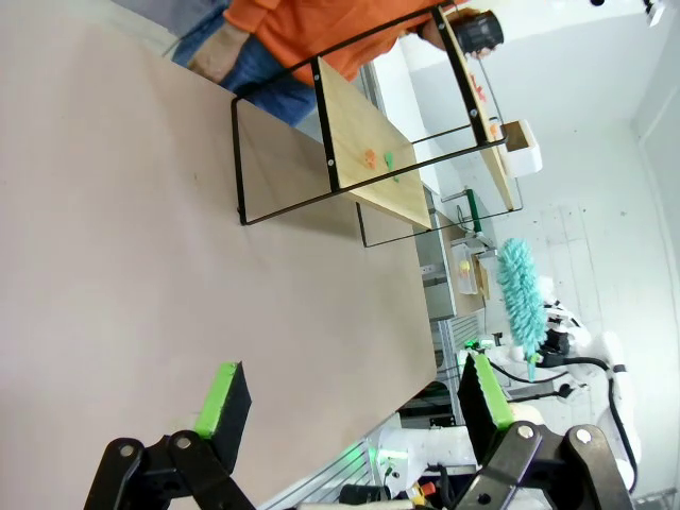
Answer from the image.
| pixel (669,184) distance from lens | 210.9 cm. |
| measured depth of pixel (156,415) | 33.1 cm. |
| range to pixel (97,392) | 28.1 cm. |
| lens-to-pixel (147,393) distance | 32.9 cm. |
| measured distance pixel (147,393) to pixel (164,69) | 41.4 cm. |
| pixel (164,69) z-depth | 43.3 cm. |
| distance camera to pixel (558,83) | 204.1 cm. |
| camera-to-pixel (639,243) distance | 236.1 cm. |
